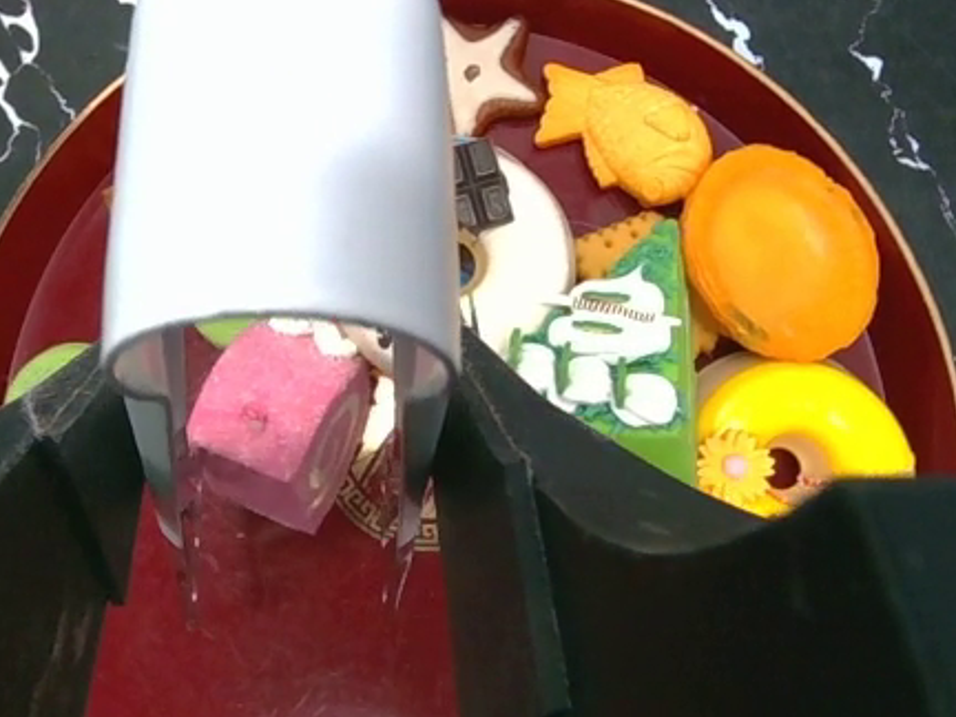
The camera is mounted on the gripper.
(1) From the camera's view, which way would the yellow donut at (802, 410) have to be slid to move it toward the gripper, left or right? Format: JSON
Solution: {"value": "left"}
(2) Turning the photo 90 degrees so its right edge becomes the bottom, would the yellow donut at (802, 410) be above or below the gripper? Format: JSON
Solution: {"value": "below"}
